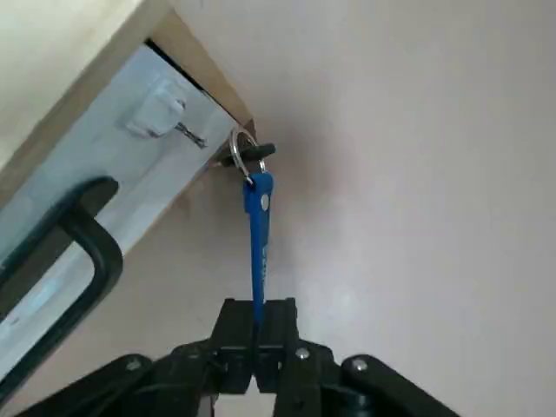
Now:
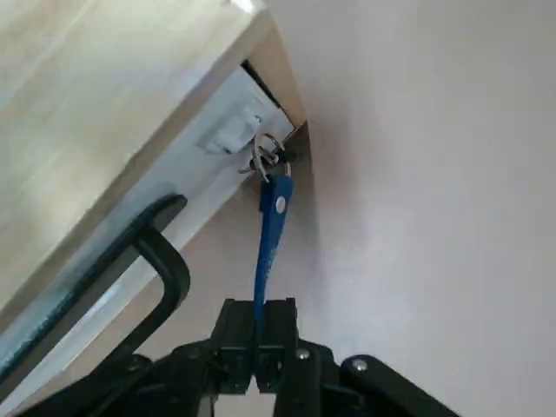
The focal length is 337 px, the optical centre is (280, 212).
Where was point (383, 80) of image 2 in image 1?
[323, 78]
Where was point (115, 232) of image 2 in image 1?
[40, 211]
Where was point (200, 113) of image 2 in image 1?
[110, 89]
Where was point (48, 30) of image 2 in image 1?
out of view
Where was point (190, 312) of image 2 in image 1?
[146, 311]
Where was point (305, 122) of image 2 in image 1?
[251, 120]
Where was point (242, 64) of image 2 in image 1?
[147, 42]
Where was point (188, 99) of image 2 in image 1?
[90, 71]
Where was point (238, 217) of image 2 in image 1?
[190, 214]
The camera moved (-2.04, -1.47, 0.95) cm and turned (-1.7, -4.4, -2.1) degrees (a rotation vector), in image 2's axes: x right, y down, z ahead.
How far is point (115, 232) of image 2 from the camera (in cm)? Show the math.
Match in image 1: (40, 211)
Lens distortion: small
Corrected for the turn = (40, 211) rotated by (1.7, 4.4, 2.1) degrees = (77, 193)
Shift in y = 193 - 232 = -39 px
Pixels from centre = 193 - 212 = -19 px
Depth = (focal length * move down - pixels from centre * move ahead) / shift = (337 * (-1.47) - (-19) * 0.95) / (-39) = (-495.39 - (-18.05)) / (-39) = -477.34 / (-39) = 12.2 cm
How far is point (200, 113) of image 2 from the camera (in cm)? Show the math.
Match in image 1: (110, 89)
Lens distortion: small
Corrected for the turn = (110, 89) rotated by (1.7, 4.4, 2.1) degrees = (144, 76)
Shift in x = 144 - 200 = -56 px
Pixels from centre = 144 - 280 = -136 px
Depth = (focal length * move right - pixels from centre * move ahead) / shift = (337 * (-2.04) - (-136) * 0.95) / (-56) = (-687.48 - (-129.2)) / (-56) = -558.28 / (-56) = 10.0 cm
